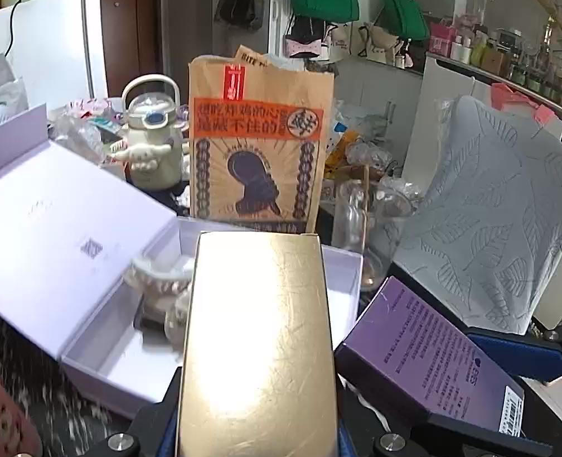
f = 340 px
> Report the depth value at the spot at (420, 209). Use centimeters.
88.4 cm
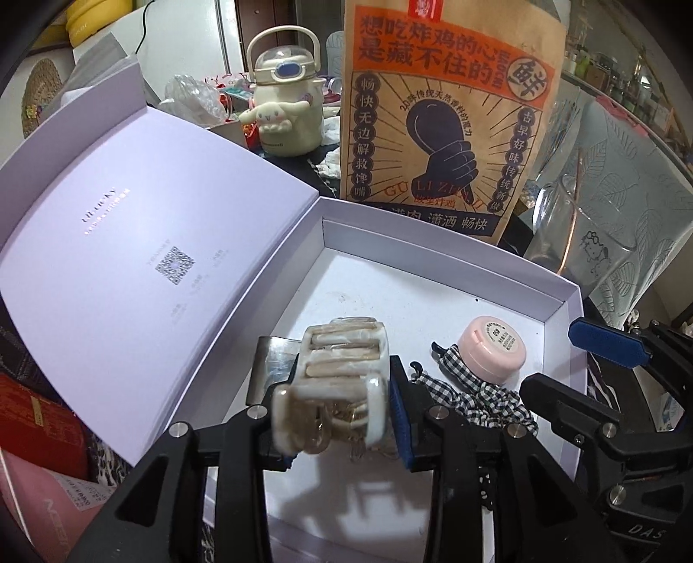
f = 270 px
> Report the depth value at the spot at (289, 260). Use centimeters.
18.4 cm
